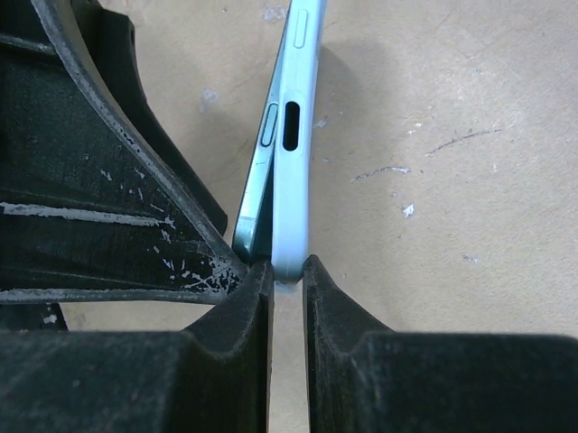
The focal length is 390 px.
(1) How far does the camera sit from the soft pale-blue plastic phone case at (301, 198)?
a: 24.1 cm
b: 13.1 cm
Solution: b
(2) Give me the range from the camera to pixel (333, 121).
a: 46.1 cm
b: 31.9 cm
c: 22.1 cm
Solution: c
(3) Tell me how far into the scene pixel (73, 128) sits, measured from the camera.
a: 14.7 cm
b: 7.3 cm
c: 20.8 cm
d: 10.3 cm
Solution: d
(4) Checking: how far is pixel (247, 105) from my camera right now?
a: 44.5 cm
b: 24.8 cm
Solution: b
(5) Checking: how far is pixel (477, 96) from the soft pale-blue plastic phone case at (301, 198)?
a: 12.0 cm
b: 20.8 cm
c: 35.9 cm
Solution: a
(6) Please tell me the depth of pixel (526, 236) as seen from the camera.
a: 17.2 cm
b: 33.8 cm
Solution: a
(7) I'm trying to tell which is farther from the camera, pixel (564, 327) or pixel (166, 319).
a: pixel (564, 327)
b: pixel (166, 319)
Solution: b
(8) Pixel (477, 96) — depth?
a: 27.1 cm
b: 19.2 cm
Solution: b
